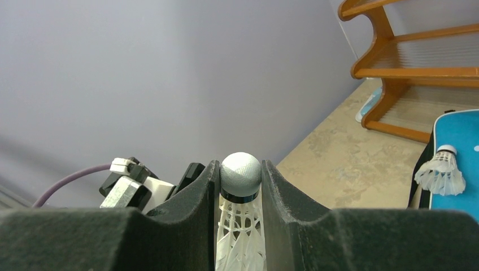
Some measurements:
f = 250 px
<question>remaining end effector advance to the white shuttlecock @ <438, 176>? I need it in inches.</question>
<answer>Approximately 5 in.</answer>
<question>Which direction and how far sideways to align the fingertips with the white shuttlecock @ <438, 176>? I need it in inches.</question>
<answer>Around 12 in to the right.</answer>
